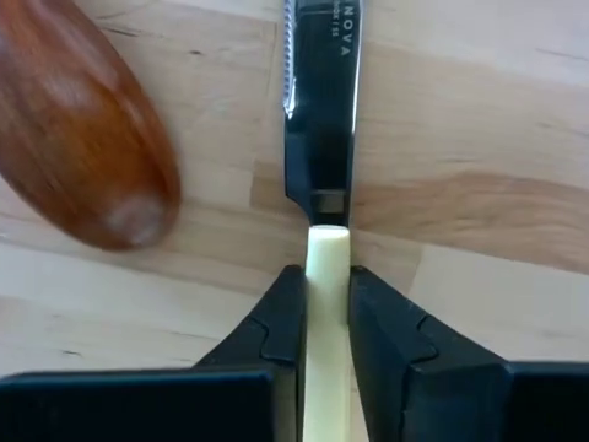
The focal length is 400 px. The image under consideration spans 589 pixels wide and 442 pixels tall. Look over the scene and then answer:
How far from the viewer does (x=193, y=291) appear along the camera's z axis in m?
0.083

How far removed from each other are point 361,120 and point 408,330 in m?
0.036

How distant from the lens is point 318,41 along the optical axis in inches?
2.61

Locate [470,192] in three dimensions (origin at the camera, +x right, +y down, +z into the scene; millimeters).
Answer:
(32, -5, 73)

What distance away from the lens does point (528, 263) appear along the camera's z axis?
0.255ft

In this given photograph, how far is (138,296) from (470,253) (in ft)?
0.222

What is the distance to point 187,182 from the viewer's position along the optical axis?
77 millimetres

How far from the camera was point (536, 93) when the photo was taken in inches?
2.66

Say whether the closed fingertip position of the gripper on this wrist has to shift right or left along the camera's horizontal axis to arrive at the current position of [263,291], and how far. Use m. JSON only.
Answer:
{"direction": "left", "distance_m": 0.017}

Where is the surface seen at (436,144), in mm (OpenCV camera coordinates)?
(25, -14, 71)

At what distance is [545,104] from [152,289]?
0.082 meters

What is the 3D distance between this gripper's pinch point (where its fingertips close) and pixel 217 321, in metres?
0.036

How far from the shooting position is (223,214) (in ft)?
0.258

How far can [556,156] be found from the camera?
0.071 m

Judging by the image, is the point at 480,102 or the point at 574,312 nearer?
the point at 480,102

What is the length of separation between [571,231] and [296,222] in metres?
0.055

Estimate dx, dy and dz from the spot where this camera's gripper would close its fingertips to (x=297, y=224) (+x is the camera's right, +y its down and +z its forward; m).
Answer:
(-0.010, -0.017, -0.029)

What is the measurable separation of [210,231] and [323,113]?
0.031m

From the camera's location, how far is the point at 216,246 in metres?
0.080

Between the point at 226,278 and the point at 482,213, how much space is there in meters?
0.051

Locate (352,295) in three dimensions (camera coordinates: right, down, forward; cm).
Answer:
(1.2, 1.5, 8.3)

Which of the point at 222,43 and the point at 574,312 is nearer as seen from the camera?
the point at 222,43

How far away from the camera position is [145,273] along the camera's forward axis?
0.082 metres
